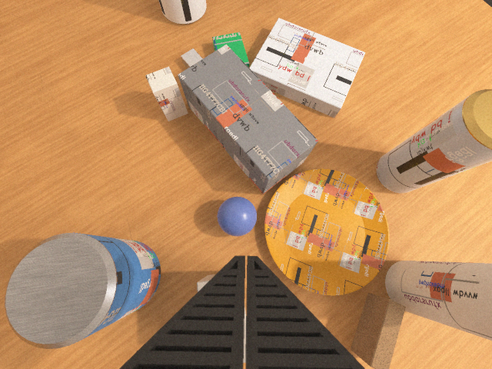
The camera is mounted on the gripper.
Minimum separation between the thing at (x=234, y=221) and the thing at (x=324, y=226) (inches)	0.4 inches
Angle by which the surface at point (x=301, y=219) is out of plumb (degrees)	90 degrees
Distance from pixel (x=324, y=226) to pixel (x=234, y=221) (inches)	4.4 inches
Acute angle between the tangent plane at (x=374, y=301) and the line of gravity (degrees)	0 degrees
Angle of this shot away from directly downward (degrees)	16 degrees
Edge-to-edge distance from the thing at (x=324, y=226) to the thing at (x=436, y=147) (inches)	0.8 inches
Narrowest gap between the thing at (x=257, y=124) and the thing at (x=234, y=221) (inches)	0.8 inches
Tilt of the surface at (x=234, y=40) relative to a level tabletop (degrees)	0 degrees
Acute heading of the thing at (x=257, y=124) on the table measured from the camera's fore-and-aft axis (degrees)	44 degrees
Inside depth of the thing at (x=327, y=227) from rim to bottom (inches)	0.4 inches
